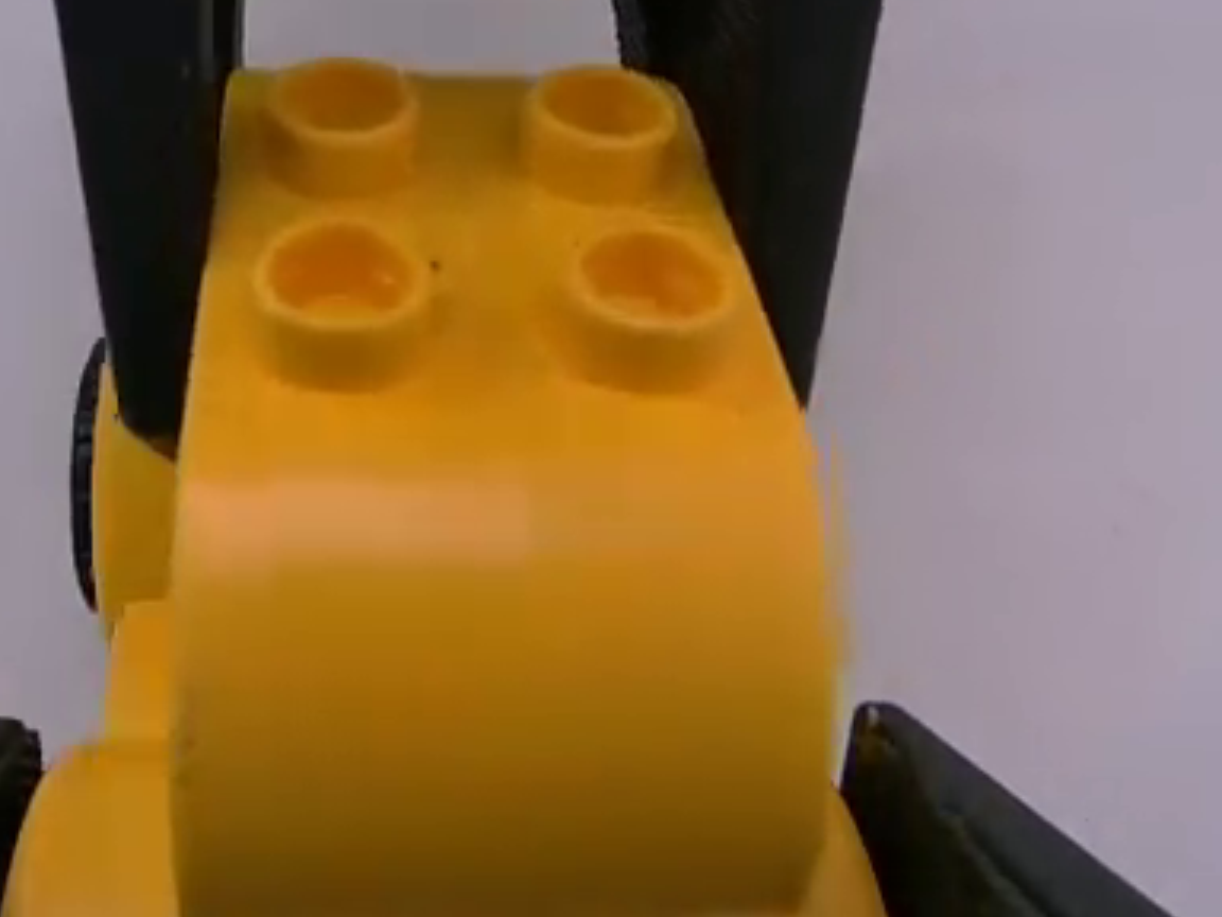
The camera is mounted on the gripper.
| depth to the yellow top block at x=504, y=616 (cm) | 6 |
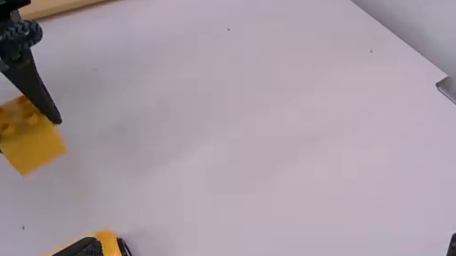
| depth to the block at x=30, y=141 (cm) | 23 |
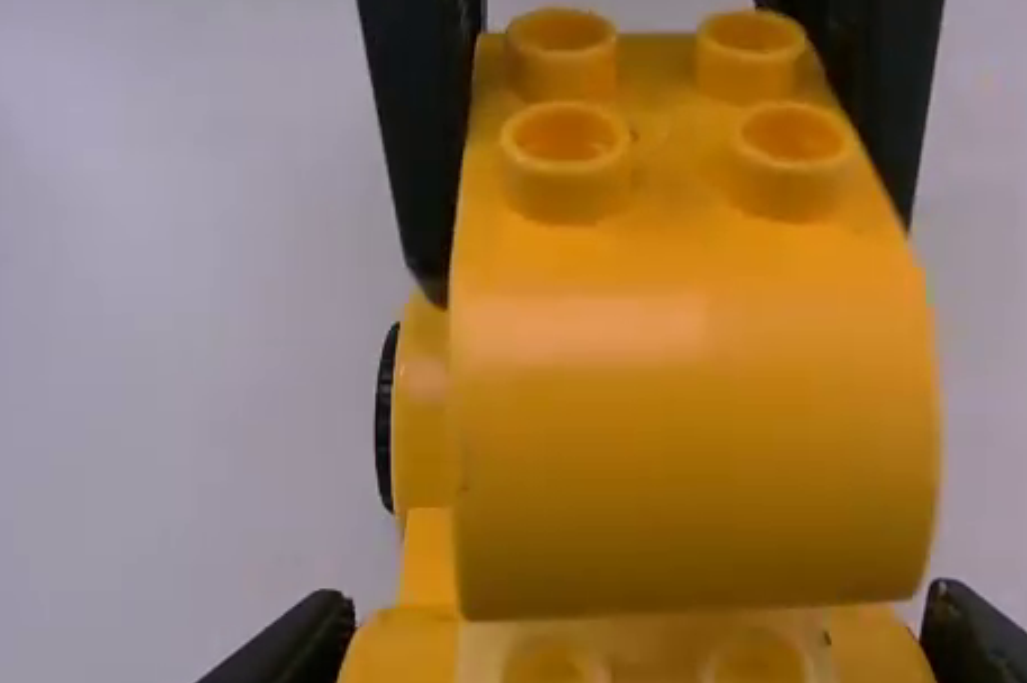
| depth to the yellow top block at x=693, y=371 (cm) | 6 |
